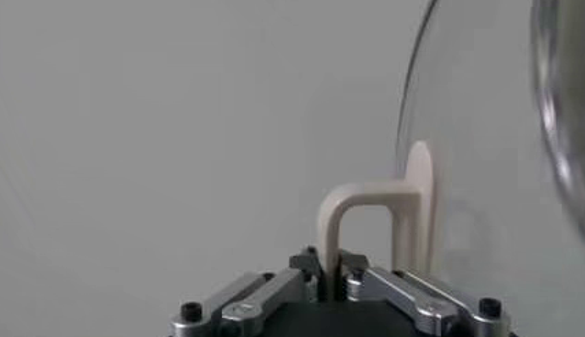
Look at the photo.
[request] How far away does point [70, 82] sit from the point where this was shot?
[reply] Roughly 58.4 cm.
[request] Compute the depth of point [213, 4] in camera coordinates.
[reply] Roughly 54.4 cm.
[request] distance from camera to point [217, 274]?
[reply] Roughly 60.3 cm.
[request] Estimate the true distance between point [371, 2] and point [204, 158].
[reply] Roughly 28.0 cm.
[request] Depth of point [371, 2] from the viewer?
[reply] Roughly 51.9 cm.
